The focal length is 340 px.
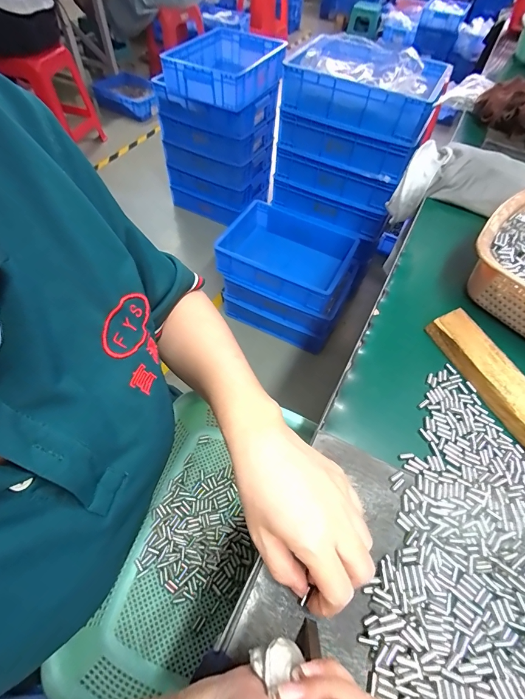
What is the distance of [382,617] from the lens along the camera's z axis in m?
0.239

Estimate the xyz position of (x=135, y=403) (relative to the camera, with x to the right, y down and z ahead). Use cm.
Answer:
(-8.4, 3.6, 22.9)

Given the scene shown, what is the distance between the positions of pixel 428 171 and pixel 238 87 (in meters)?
0.860

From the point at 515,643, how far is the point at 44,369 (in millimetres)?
354

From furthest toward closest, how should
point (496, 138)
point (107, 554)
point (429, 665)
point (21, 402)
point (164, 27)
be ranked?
point (164, 27)
point (496, 138)
point (429, 665)
point (107, 554)
point (21, 402)

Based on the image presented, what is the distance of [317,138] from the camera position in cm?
100.9

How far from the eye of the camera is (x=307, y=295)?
1.060 meters

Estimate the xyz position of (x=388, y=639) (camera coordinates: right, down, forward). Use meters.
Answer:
(0.086, 0.197, 0.233)

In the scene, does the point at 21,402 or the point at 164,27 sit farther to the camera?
the point at 164,27

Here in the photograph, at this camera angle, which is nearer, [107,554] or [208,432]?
[107,554]

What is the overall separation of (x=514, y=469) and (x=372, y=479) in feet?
0.426

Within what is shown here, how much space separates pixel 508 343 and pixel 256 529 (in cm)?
36.9

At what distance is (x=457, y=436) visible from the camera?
325 millimetres

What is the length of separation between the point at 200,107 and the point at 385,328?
1256 millimetres

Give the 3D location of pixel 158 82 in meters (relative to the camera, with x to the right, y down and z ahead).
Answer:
(-0.371, -0.960, 1.233)

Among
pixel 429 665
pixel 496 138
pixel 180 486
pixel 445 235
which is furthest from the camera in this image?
pixel 496 138

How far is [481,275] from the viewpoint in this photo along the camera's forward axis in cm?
38.5

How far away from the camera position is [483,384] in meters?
0.346

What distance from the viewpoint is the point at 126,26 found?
2.054 metres

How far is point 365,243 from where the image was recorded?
3.847ft

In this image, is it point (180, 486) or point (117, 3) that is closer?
point (180, 486)

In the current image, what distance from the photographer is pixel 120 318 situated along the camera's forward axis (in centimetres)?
22.6

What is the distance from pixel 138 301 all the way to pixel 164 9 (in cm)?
255.8
